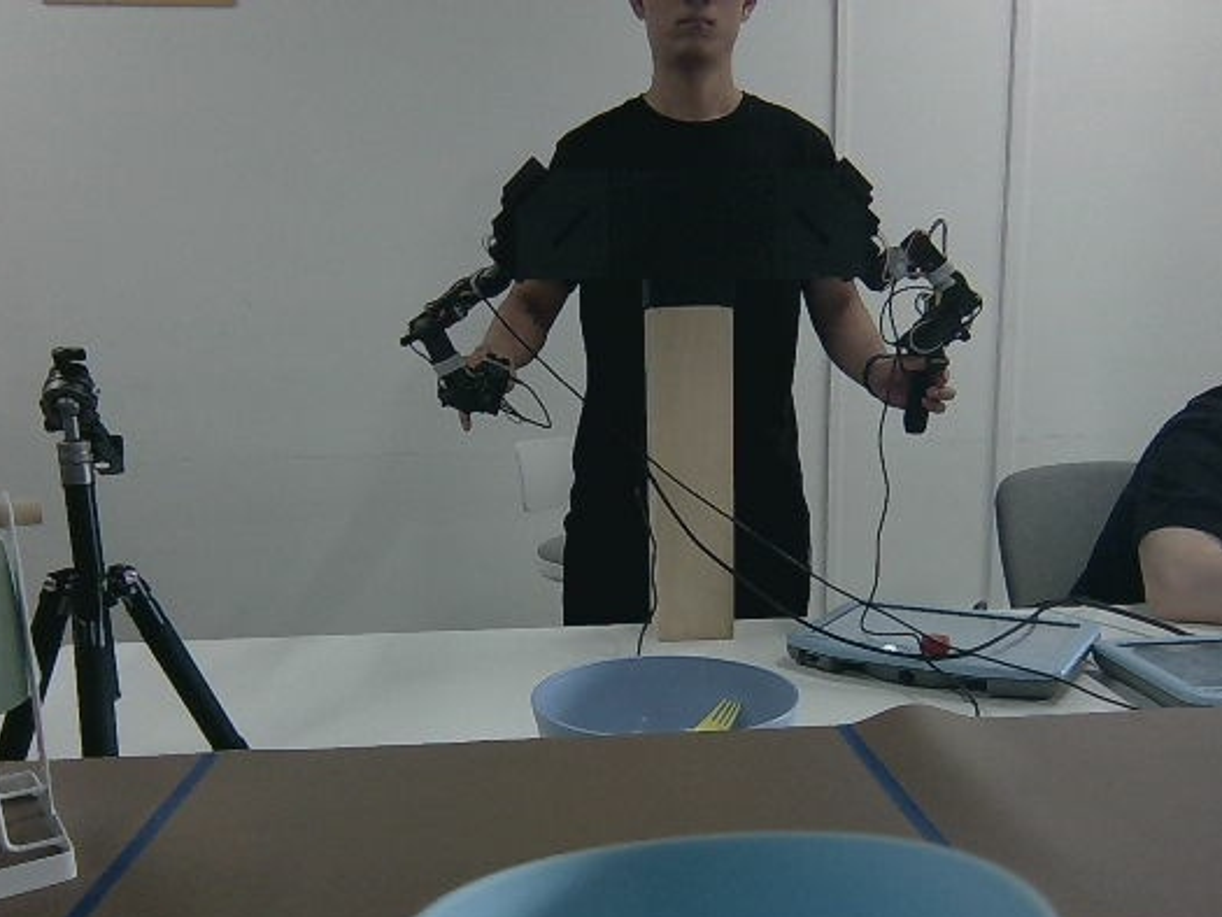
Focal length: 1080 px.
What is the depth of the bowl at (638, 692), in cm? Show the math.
Physical span ≈ 19.6 cm
Edge pixels: (531, 700), (794, 688)
Span in the image = √((794 - 531)² + (700 - 688)²) = 263 px
Distance from the camera = focal length × physical span / span in the image = 1080 × 19.6 / 263 = 80.5 cm
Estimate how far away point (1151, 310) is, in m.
2.610
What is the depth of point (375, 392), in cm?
243.6
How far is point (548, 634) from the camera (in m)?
1.343
